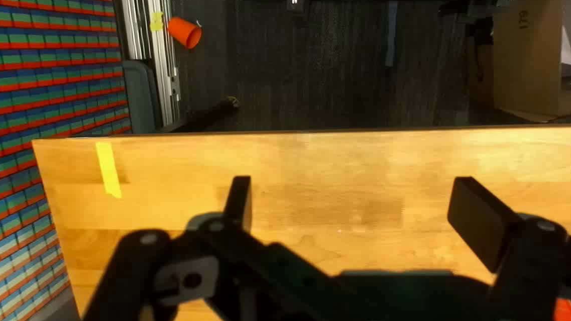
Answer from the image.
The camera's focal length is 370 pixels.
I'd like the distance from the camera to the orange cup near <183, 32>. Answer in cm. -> About 122 cm.
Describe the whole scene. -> A black gripper reaches in from the bottom over a light wooden tabletop that has a strip of yellow tape on its left side. Beyond the table is a dark floor area with an orange cup near the top left and a cardboard box at the top right. Along the left edge is a surface covered in rows of red, green and blue.
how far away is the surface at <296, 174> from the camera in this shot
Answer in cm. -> About 53 cm.
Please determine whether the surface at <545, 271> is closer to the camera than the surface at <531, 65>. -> Yes.
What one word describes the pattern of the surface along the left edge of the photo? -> Striped
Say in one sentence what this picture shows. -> It shows a black gripper above a mostly bare wooden table, with an orange cup and a cardboard box in the dark area beyond it.
